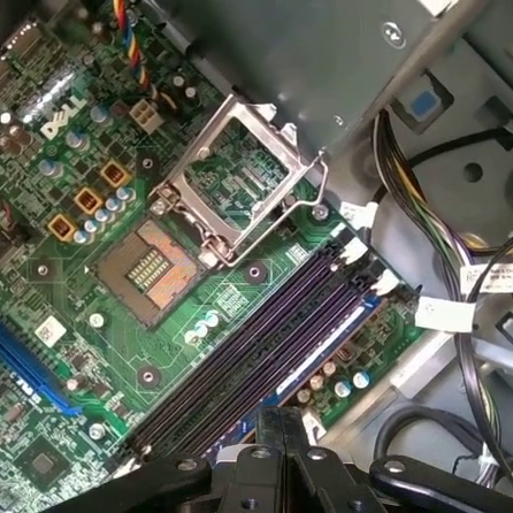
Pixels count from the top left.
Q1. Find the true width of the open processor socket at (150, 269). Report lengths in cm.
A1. 4.0

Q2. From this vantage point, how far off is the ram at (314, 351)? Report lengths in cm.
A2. 21.5

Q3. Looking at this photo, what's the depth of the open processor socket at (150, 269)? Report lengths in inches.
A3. 8.9

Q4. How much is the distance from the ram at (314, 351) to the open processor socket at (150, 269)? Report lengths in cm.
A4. 9.0

